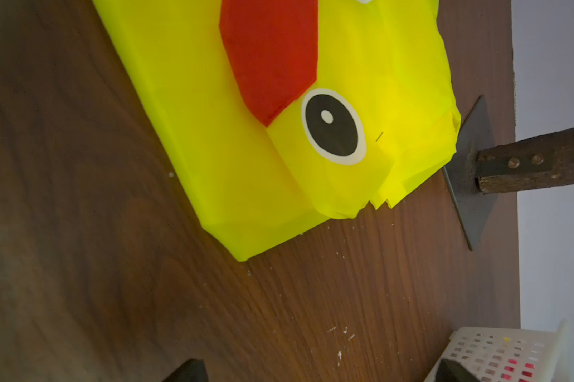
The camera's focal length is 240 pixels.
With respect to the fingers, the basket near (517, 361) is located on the right.
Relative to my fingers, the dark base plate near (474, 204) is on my right.
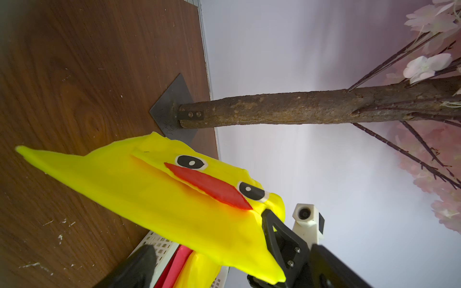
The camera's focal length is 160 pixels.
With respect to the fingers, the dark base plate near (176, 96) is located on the left.
